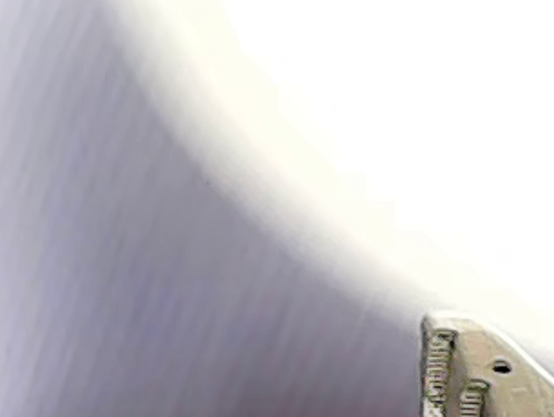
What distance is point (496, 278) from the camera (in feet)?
0.686

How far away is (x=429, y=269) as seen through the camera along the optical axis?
0.692 ft

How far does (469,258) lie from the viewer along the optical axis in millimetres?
209

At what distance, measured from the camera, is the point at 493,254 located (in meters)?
0.208

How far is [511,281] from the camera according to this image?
0.209 metres
